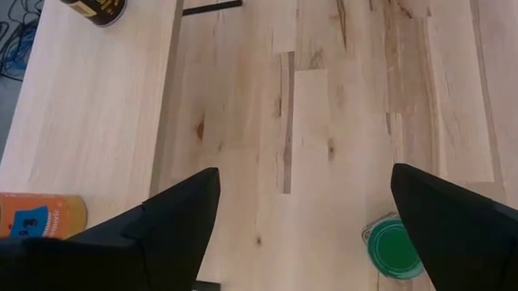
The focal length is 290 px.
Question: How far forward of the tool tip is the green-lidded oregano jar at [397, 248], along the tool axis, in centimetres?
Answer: 8.3 centimetres.

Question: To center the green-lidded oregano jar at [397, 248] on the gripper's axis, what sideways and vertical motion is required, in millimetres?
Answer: Right by 79 millimetres and down by 105 millimetres.

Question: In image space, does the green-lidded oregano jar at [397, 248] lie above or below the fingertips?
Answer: Below.

